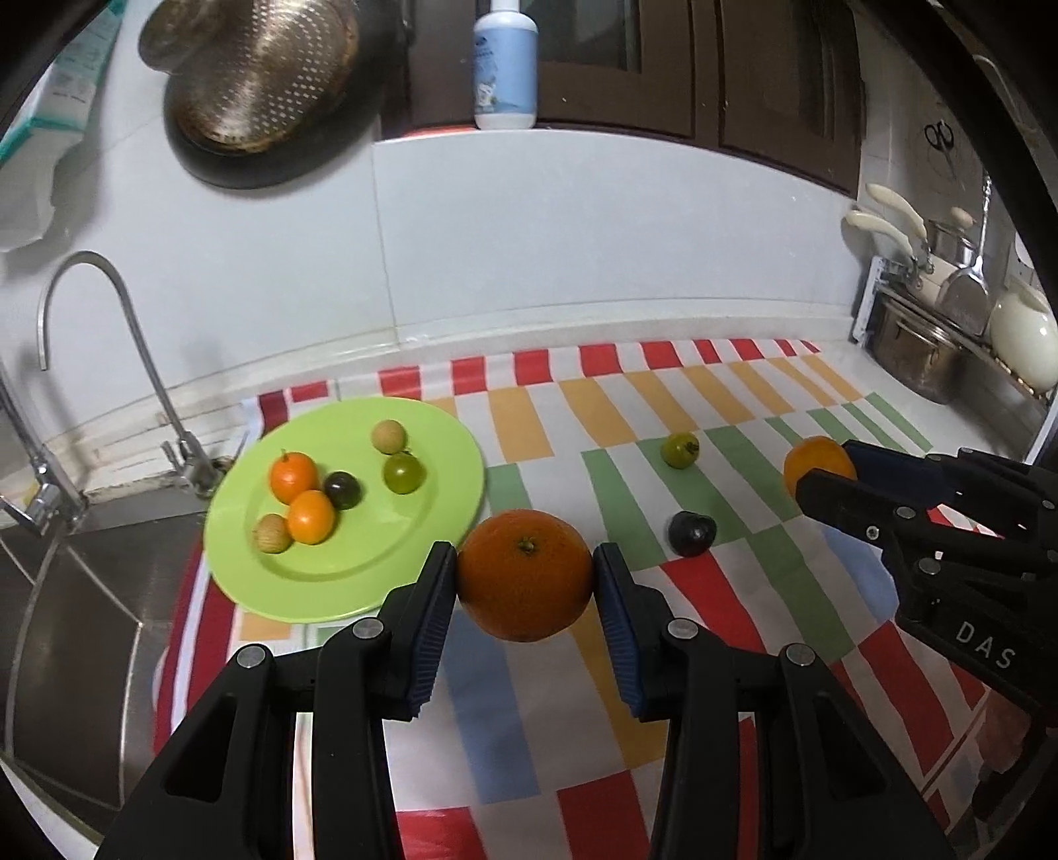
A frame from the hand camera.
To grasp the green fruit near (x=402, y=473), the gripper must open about 2.9 cm.
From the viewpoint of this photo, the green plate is 24.6 cm away.
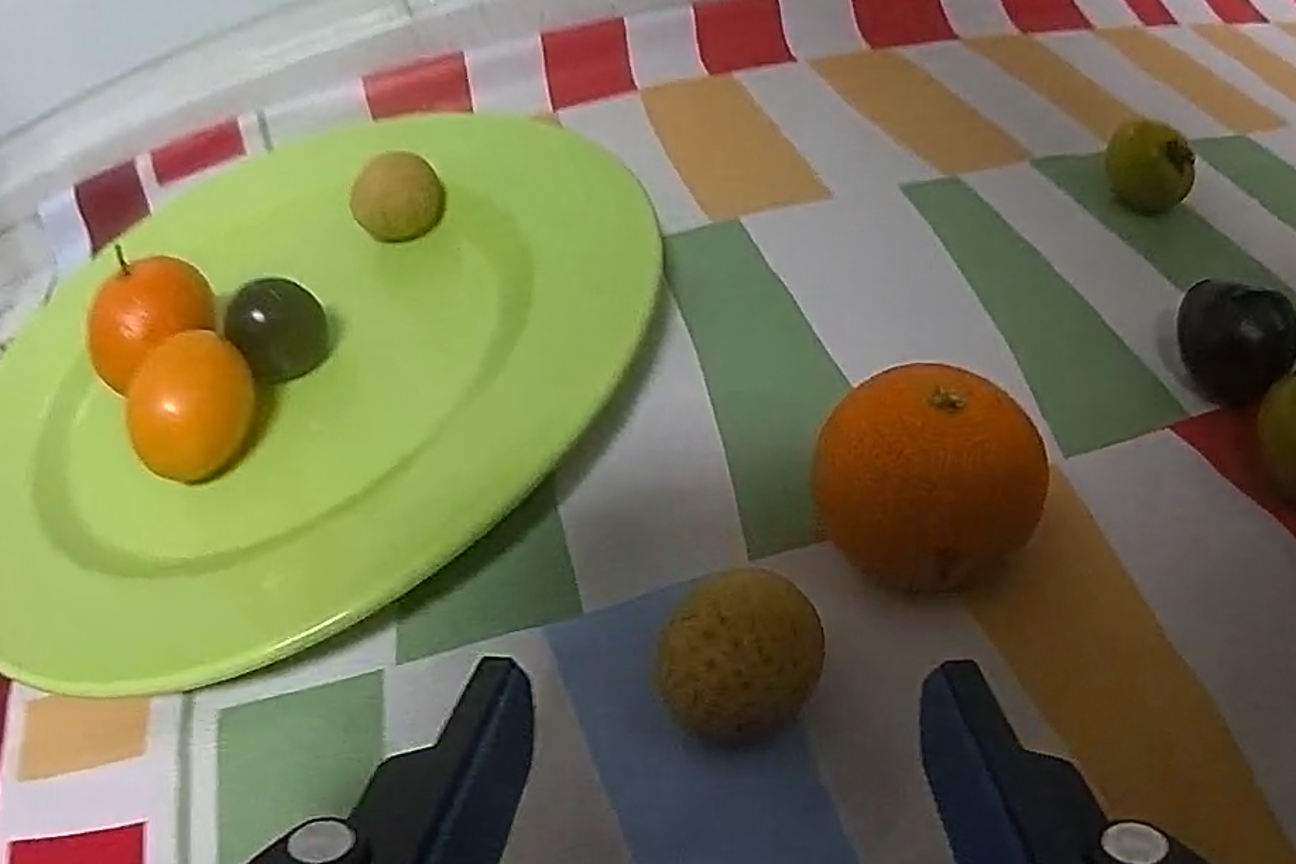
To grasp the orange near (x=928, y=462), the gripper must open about 3.9 cm.
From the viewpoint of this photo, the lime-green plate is 20.6 cm away.
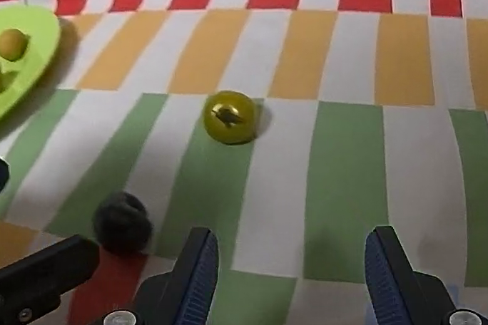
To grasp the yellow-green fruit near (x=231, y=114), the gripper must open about 2.9 cm.
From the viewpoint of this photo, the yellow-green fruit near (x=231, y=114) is 22.6 cm away.
